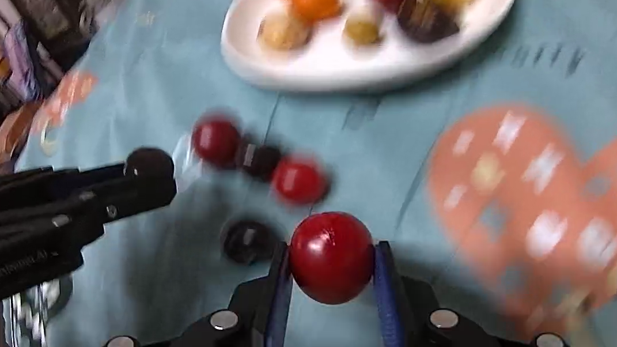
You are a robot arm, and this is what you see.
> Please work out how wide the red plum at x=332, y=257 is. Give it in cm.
2.8 centimetres
